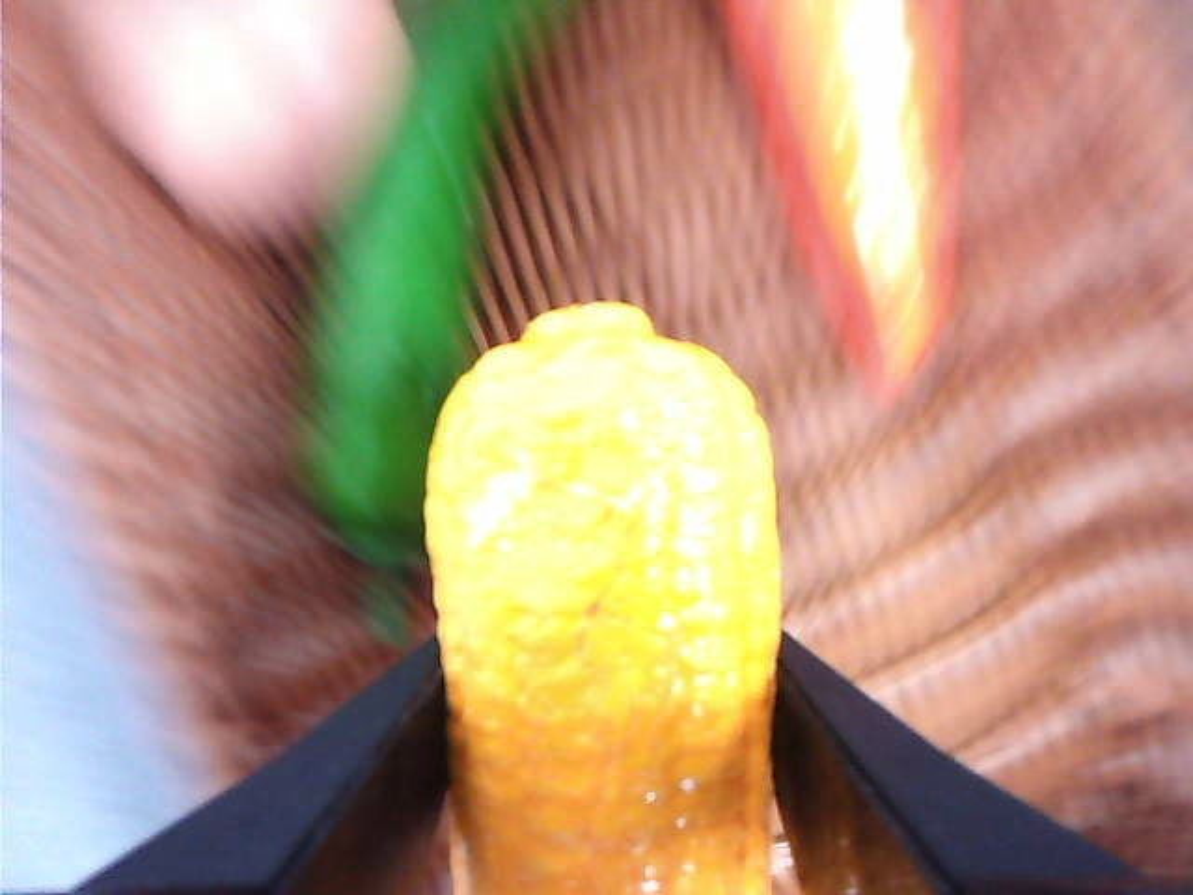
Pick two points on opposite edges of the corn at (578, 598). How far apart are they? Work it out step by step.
Real span ≈ 4.1 cm
Edge pixels: (435, 598), (781, 598)
Span in the image = 781 - 435 = 346 px
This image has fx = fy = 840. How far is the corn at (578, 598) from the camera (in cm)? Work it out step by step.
Depth = focal length × real span / span in the image = 840 × 4.1 / 346 = 10.0 cm
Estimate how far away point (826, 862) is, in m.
0.094
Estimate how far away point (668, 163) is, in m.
0.186
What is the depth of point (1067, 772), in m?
0.188
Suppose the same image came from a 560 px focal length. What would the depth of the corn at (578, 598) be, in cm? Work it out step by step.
Depth = focal length × real span / span in the image = 560 × 4.1 / 346 = 6.6 cm
